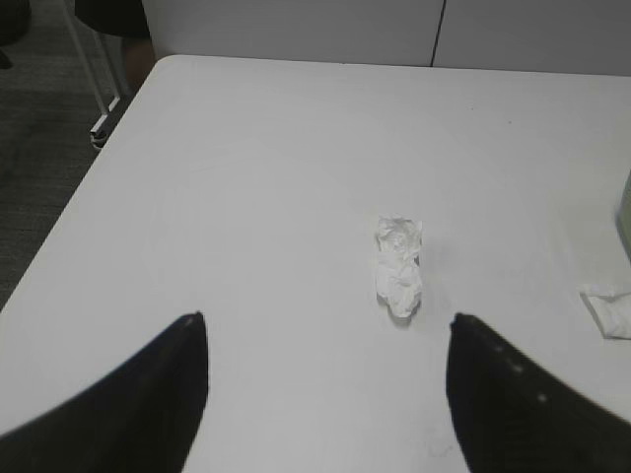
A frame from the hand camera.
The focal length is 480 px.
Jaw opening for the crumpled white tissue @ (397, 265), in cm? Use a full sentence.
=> A grasp on the crumpled white tissue @ (397, 265) requires a jaw opening of about 3.6 cm.
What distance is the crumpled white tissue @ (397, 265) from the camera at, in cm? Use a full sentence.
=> The crumpled white tissue @ (397, 265) is at a depth of 40.6 cm.
